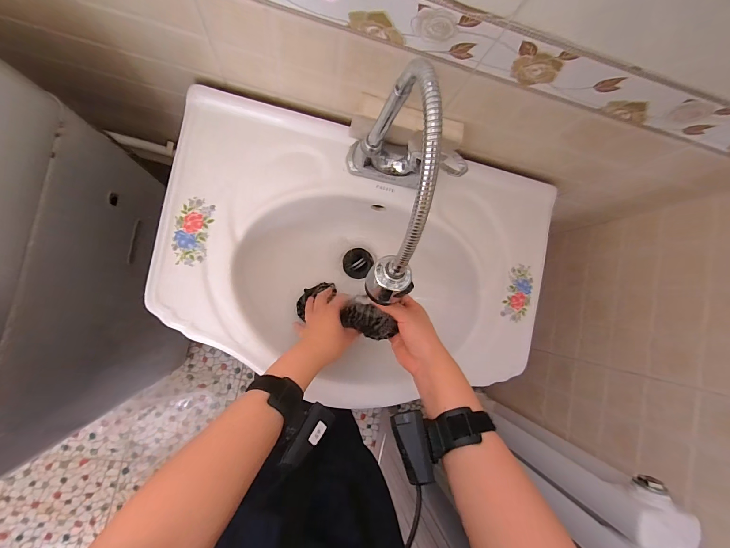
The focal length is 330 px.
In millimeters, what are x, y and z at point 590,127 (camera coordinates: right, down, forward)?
(298, -193, 437)

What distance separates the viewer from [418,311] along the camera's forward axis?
0.425 m

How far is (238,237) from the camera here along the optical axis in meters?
0.487

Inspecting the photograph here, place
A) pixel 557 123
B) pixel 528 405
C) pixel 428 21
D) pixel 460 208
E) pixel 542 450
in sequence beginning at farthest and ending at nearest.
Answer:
1. pixel 528 405
2. pixel 542 450
3. pixel 460 208
4. pixel 557 123
5. pixel 428 21

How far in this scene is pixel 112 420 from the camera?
1078 mm

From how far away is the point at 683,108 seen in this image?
37.1cm

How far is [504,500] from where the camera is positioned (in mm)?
295

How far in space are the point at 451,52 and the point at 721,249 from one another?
534 mm

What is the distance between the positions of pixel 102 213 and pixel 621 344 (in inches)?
37.13

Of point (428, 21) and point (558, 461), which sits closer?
point (428, 21)

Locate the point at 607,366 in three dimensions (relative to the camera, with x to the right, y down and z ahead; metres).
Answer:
(0.488, 0.186, 0.666)

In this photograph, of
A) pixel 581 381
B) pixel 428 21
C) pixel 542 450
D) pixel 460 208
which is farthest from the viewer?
pixel 581 381

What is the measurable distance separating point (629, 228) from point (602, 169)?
20.7 centimetres

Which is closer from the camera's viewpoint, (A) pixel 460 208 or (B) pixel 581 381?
(A) pixel 460 208

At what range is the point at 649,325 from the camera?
0.604 metres

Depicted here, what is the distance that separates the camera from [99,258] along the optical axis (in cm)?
52.2

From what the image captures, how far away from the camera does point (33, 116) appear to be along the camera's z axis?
363 mm

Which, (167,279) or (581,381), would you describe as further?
(581,381)

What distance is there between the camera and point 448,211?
546 mm

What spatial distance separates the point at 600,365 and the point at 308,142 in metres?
0.711

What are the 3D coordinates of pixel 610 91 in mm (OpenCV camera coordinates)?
(266, -197, 358)

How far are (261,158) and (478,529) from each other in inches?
19.83

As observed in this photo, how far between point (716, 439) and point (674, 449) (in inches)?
2.48
